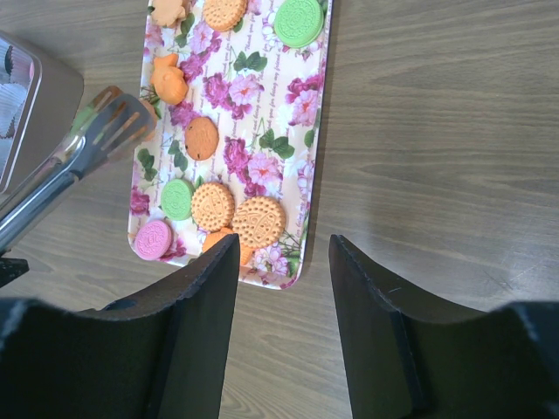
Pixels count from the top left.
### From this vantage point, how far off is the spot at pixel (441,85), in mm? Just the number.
256

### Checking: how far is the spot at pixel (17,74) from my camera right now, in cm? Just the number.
46.4

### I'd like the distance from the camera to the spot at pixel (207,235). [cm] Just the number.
34.7

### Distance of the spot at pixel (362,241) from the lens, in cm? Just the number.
28.2

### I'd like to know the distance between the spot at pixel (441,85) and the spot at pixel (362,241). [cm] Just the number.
13.4

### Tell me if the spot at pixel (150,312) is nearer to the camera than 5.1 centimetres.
no

